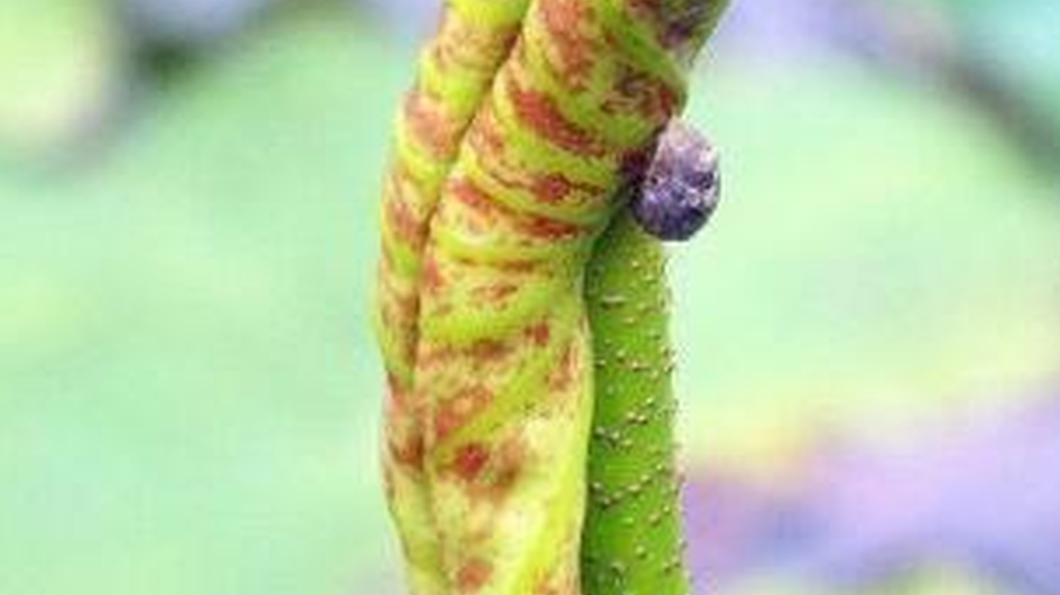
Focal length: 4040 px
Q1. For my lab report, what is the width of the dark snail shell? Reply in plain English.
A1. 0.7 centimeters

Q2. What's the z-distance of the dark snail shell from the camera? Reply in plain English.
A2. About 39.0 centimeters.

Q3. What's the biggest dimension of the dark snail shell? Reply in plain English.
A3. around 1.1 centimeters

